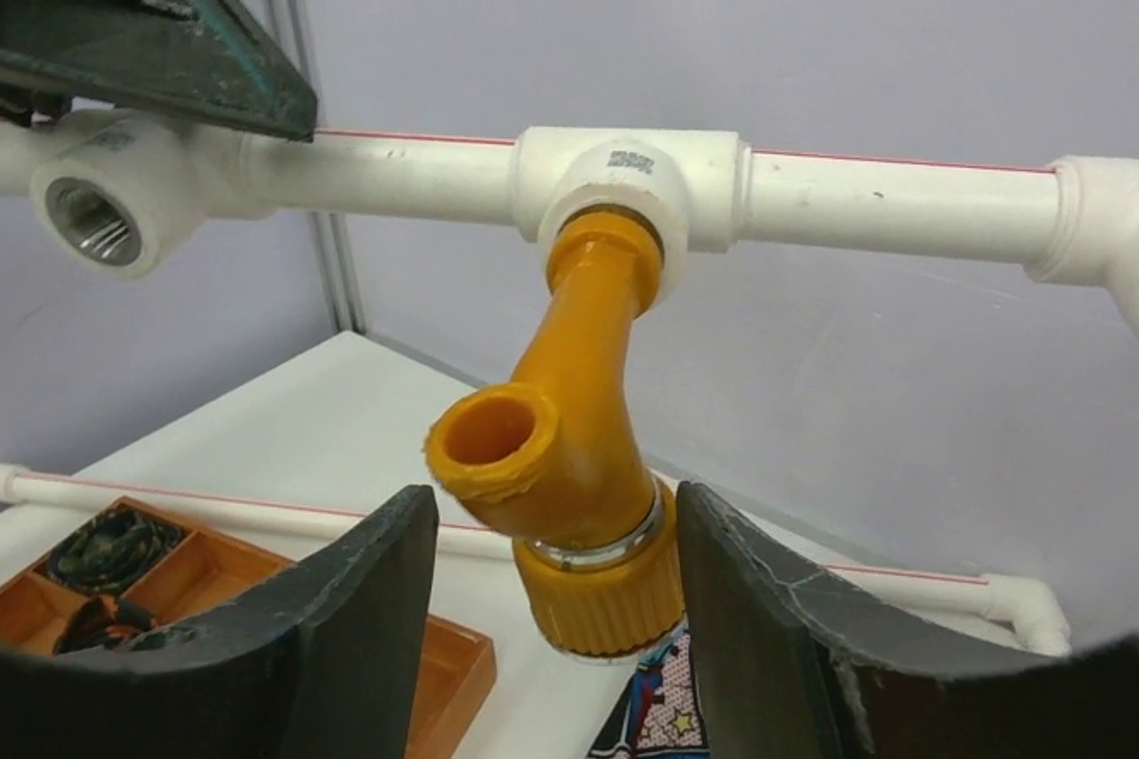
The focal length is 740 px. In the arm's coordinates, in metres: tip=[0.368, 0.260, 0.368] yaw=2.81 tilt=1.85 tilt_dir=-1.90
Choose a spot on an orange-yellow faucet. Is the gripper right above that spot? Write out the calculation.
Orange-yellow faucet: at (531, 453)
Spot straight below the gripper: (554, 497)
Offset right in the picture ≈ -0.002 m
Offset up in the picture ≈ -0.031 m (measured in the arm's xy plane; from this camera angle, the point appears above the landing spot)
Picture right, in the arm's axes = (cos(yaw), sin(yaw)) = (cos(2.81), sin(2.81)) = (-0.946, 0.326)
Picture up, in the arm's axes = (-sin(yaw), cos(yaw)) = (-0.326, -0.946)
Move = offset right · picture right + offset up · picture up = -0.002 · (-0.946, 0.326) + (-0.031) · (-0.326, -0.946) = (0.012, 0.029) m
New position = tip + move = (0.368, 0.260) + (0.012, 0.029) = (0.380, 0.289) m
Distance to move = √(0.012² + 0.029²) = 0.031 m
Lined up (within 0.02 m)? 0.031 ≥ 0.02, so no
